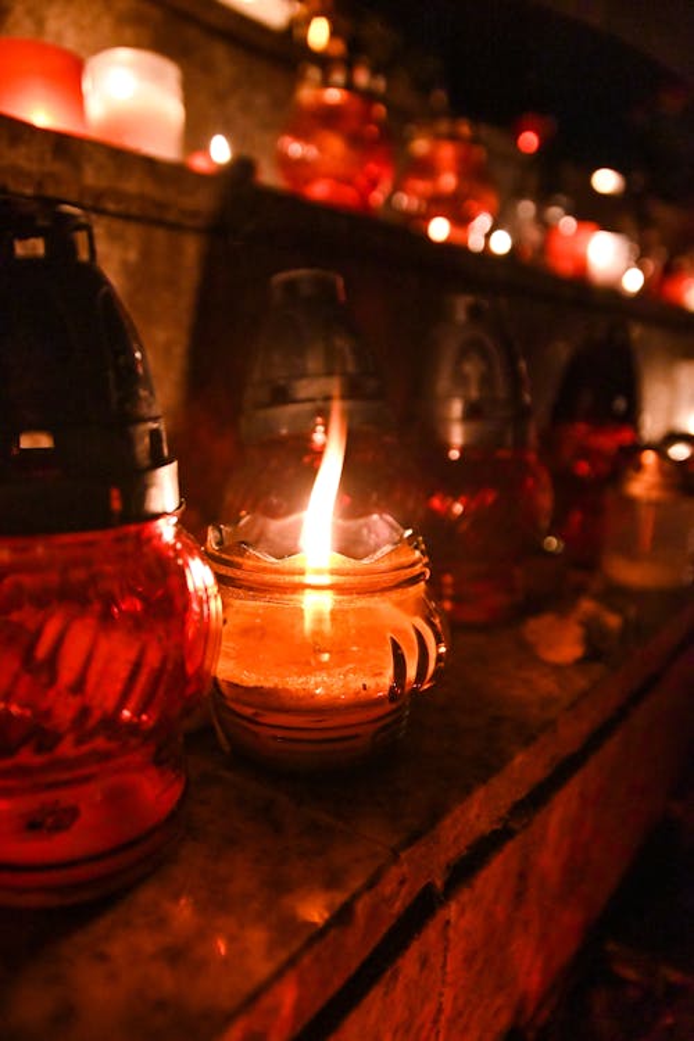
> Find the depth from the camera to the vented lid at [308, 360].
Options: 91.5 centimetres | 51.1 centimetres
51.1 centimetres
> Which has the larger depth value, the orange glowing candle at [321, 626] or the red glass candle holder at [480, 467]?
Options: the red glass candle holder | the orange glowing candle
the red glass candle holder
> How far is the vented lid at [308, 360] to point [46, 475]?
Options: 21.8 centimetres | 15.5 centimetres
21.8 centimetres
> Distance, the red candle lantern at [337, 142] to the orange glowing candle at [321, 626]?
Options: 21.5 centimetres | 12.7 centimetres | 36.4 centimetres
36.4 centimetres
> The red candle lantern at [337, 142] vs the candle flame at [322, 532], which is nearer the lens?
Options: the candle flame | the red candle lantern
the candle flame
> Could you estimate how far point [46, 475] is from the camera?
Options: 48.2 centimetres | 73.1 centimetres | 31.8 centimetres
31.8 centimetres
